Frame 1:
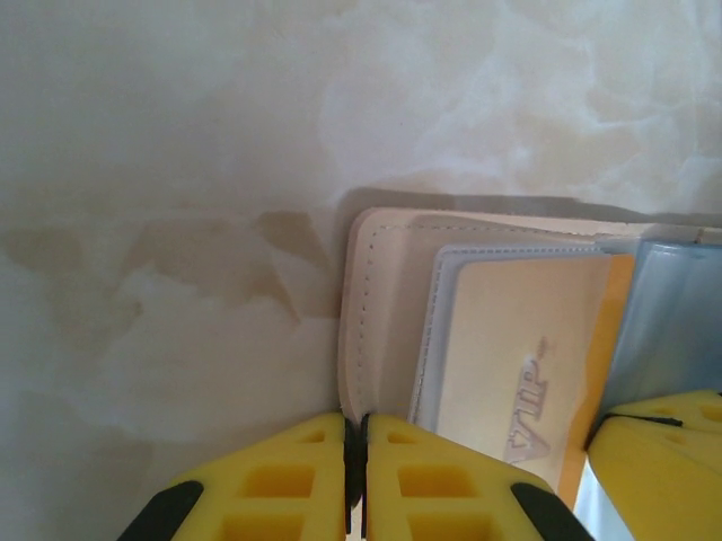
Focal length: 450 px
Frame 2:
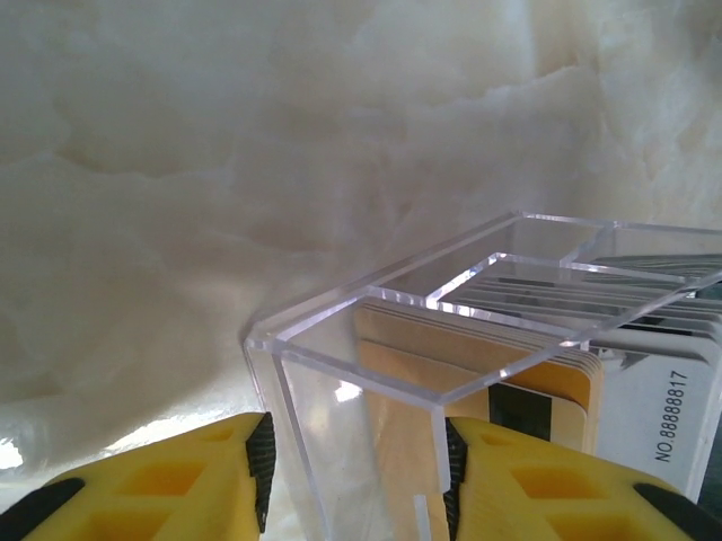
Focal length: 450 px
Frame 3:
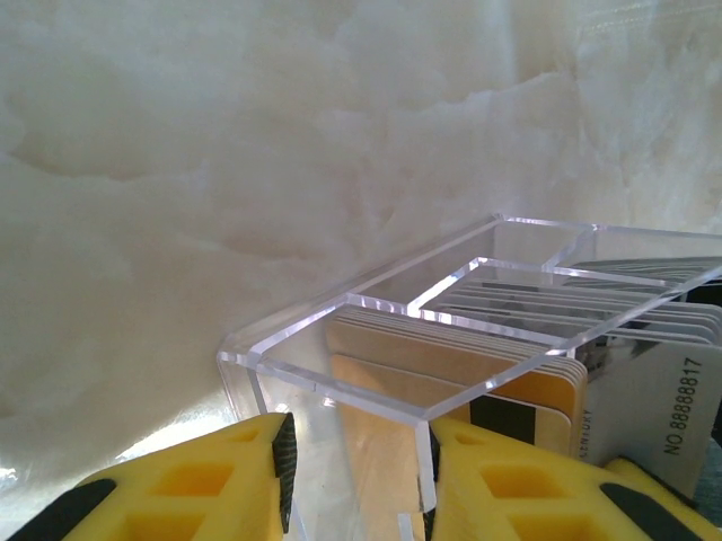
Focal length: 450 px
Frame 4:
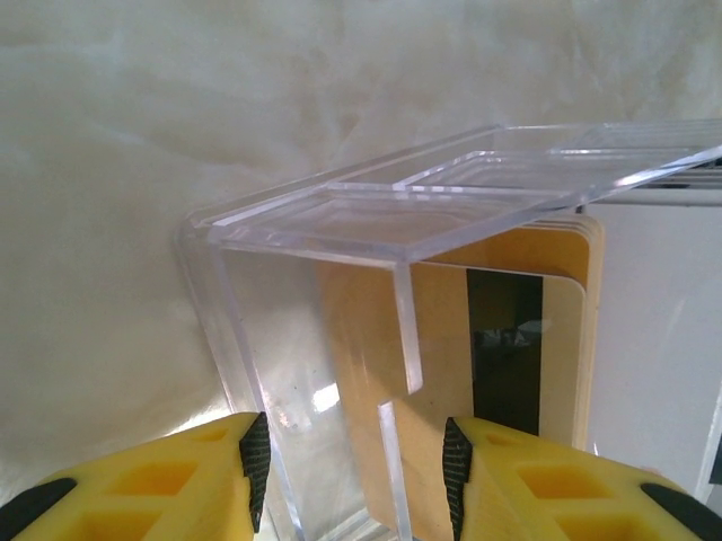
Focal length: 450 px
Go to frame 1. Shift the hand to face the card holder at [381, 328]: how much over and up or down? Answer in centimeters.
right: 0.5 cm / up: 2.3 cm
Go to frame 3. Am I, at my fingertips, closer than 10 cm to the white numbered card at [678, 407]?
yes
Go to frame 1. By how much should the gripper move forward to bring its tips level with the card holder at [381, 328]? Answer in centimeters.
0.6 cm
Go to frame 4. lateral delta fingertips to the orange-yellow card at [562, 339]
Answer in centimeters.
right: 3.6 cm
